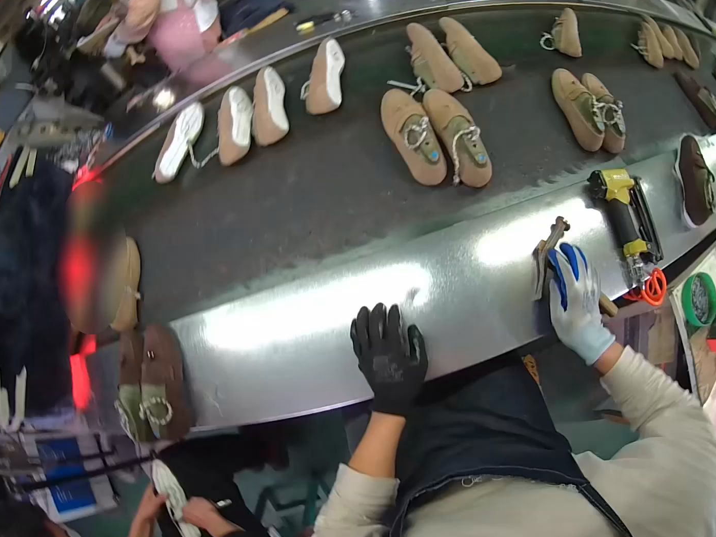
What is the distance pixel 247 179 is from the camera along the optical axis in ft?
2.20

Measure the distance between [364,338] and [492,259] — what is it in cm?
24.4

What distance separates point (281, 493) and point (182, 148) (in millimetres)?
1281

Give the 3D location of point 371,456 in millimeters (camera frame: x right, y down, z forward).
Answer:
(21, 270, 396)

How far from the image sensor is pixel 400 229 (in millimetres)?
569

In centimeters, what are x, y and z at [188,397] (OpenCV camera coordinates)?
(-34.5, 26.5, 53.9)

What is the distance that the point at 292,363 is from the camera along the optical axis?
511 millimetres

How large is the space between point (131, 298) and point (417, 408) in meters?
0.69

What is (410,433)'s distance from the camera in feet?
1.63

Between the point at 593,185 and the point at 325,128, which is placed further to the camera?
the point at 325,128

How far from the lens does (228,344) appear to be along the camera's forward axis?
1.771 ft

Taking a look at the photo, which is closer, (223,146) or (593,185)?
(593,185)

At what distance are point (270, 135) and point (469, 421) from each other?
0.71m

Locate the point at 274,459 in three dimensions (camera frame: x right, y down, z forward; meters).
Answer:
(-0.321, 0.747, 1.036)

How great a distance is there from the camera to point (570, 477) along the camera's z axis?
0.647 ft

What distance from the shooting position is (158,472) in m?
0.58

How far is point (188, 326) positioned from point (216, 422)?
0.660 ft

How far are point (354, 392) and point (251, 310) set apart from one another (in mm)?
234

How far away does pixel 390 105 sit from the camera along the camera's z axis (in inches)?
23.04

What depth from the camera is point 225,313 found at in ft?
1.83
